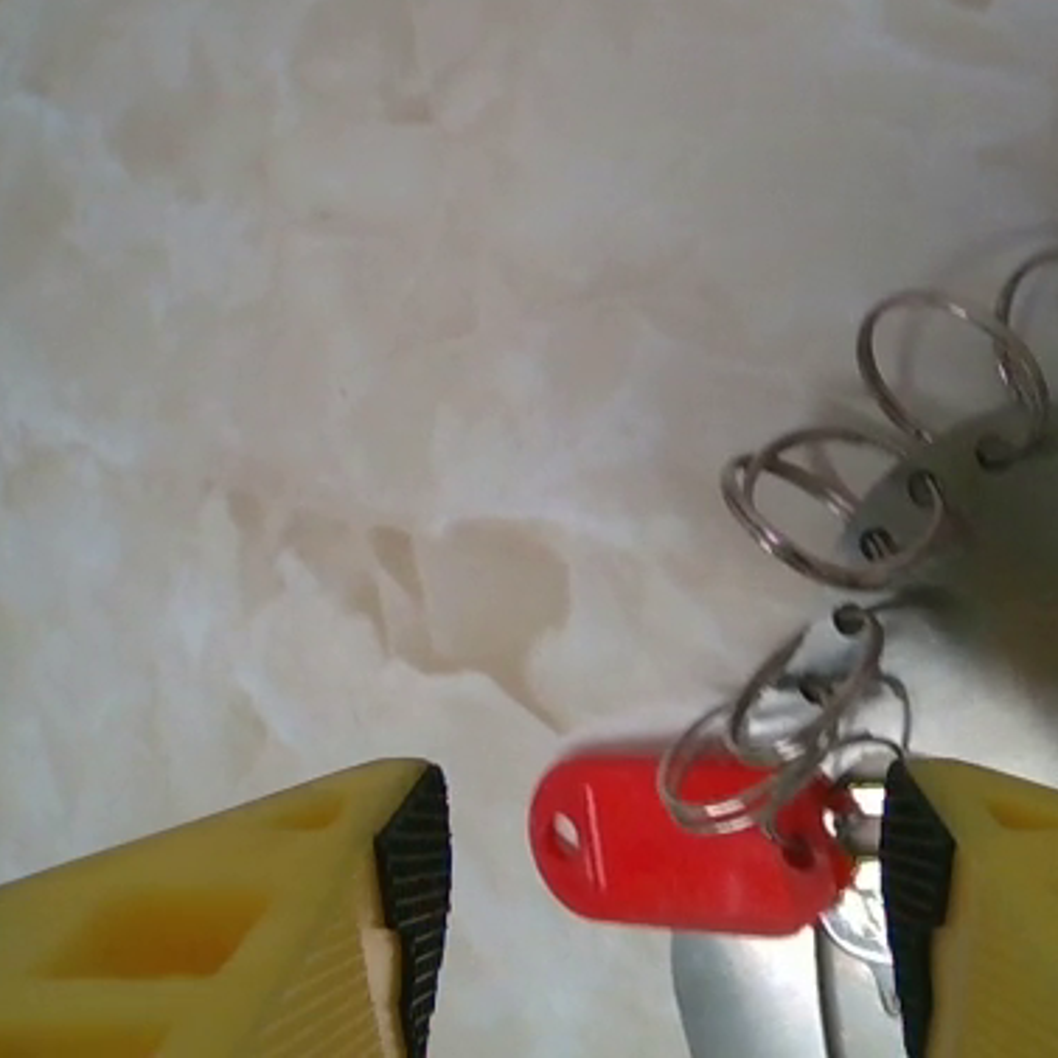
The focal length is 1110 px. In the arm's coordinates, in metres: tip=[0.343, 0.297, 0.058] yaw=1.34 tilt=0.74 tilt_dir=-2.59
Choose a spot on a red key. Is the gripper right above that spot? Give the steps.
Red key: pixel (613, 854)
Spot straight below the gripper: (872, 708)
Offset right in the image ~ -0.037 m
Offset up in the image ~ -0.023 m
Image right, in the arm's axes = (cos(yaw), sin(yaw)) = (cos(1.34), sin(1.34)) = (0.229, 0.973)
Image up, in the arm's axes = (-sin(yaw), cos(yaw)) = (-0.973, 0.229)
Move = offset right * image right + offset up * image up = -0.037 * (0.229, 0.973) + (-0.023) * (-0.973, 0.229) = (0.014, -0.041) m
Target = tip + move = (0.343, 0.297) + (0.014, -0.041) = (0.357, 0.256) m
Length of the move = sqrt(0.014**2 + (-0.041)**2) = 0.043 m
Lined up (within 0.02 m)? 0.043 >= 0.02, so no
